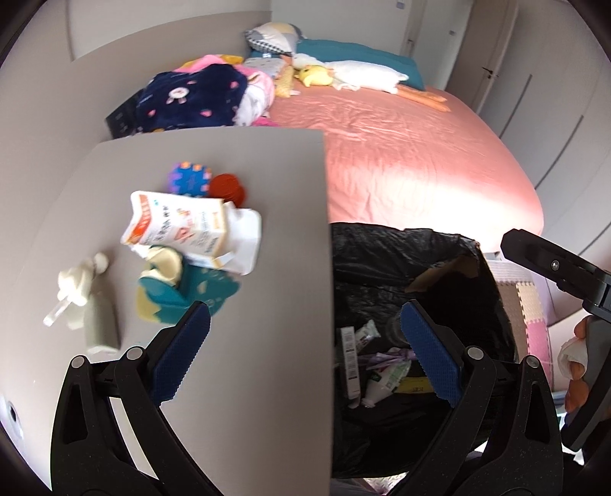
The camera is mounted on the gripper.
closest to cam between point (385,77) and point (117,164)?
Point (117,164).
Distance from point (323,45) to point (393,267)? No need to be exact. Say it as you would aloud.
One thousand seven hundred eighty-one millimetres.
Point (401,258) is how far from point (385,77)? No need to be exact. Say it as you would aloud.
One thousand three hundred seventy-five millimetres.
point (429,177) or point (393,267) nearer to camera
Point (393,267).
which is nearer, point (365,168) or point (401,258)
Point (401,258).
